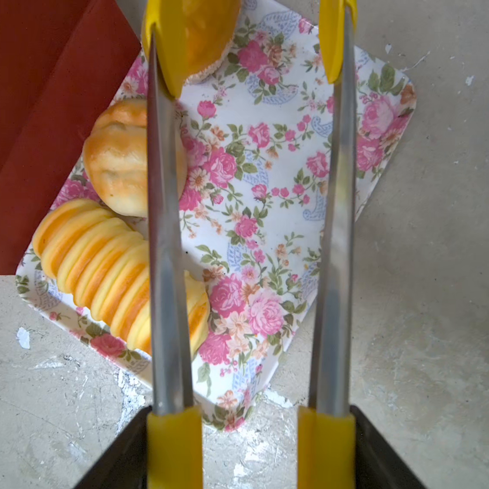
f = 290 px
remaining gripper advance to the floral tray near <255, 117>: 20.2 centimeters
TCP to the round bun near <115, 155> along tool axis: 14.3 centimeters
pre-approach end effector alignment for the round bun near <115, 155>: 9.1 centimeters to the left, 5.8 centimeters up
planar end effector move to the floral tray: 0.5 centimeters to the right, 7.7 centimeters up
